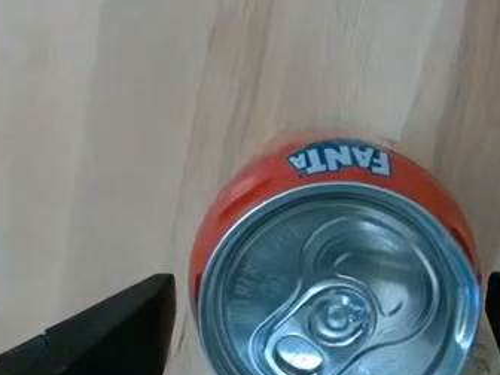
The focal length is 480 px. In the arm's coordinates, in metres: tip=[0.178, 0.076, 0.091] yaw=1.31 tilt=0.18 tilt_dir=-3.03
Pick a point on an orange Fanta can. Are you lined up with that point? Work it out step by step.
Orange Fanta can: at (332, 311)
Going straight down, the gripper lands at: (336, 296)
Gap right in the picture ≈ -0.001 m
Gap up in the picture ≈ 0.004 m
Picture right, in the arm's axes = (cos(yaw), sin(yaw)) = (cos(1.31), sin(1.31)) = (0.258, 0.966)
Picture up, in the arm's axes = (-sin(yaw), cos(yaw)) = (-0.966, 0.258)
Move = gap right × picture right + gap up × picture up = -0.001 × (0.258, 0.966) + 0.004 × (-0.966, 0.258) = (-0.004, 0.000) m
New position = tip + move = (0.178, 0.076) + (-0.004, 0.000) = (0.174, 0.076) m
Length of the move = √((-0.004)² + 0.000²) = 0.004 m
Lined up (within 0.02 m)? 0.004 < 0.02, so yes
